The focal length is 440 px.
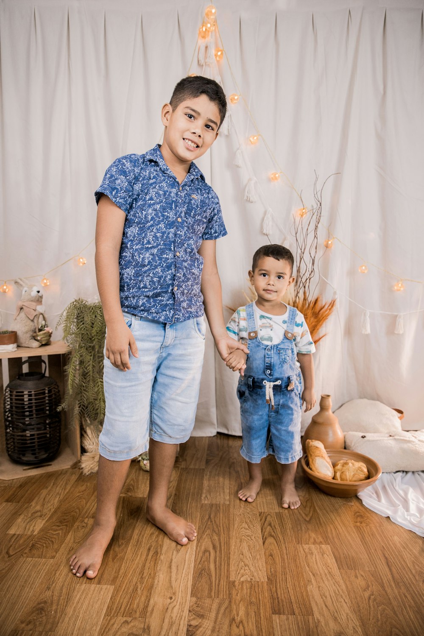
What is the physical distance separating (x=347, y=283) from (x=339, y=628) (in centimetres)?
164

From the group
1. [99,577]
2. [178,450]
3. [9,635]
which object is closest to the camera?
[9,635]

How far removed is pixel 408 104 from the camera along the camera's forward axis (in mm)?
2242

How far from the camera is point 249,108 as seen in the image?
2.26 metres

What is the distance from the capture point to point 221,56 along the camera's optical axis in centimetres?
221

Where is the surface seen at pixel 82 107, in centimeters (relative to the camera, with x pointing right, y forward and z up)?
(-66, 224, 107)

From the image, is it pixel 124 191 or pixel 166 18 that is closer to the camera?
pixel 124 191

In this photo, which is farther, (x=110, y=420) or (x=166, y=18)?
(x=166, y=18)

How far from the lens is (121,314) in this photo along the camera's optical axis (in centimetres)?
123

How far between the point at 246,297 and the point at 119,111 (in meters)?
1.15

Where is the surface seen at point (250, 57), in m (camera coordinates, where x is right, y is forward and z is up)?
(0.20, 2.23, 1.32)

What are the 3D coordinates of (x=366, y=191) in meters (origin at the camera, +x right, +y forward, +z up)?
(0.81, 2.30, 0.66)

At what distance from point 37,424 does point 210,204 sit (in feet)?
4.09

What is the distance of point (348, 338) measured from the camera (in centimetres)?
240

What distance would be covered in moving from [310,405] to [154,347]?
820 mm

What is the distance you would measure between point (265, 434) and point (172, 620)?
0.78 meters

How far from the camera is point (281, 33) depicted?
2.21 meters

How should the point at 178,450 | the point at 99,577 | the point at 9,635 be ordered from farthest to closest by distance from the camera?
the point at 178,450, the point at 99,577, the point at 9,635

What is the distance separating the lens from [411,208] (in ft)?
7.50

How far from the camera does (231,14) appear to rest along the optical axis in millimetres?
2201

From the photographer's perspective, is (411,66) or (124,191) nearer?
(124,191)

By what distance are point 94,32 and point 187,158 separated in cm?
141

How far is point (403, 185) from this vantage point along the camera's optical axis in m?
2.28
